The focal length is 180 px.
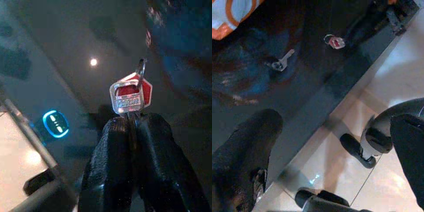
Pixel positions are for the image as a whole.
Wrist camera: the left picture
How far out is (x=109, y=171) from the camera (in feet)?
0.20

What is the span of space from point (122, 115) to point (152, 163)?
3.8 cm

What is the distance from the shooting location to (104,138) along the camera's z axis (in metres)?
0.07

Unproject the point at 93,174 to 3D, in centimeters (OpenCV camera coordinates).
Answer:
(-0.4, 2.4, 6.4)

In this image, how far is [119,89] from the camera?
0.10m

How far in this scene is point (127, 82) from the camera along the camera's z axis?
0.10 metres

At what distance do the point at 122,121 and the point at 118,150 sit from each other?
0.02 m

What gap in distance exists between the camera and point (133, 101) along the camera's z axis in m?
0.10

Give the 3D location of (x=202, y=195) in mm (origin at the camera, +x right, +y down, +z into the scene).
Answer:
(32, 30, 58)

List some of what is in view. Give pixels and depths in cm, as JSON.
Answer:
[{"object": "red-headed key", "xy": [147, 93], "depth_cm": 10.6}]

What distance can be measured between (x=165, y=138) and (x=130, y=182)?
0.075 ft

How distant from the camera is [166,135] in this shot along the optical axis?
0.242 feet

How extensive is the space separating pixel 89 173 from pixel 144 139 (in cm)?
2.6

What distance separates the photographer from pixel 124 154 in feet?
0.22

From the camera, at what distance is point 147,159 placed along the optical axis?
2.67 inches
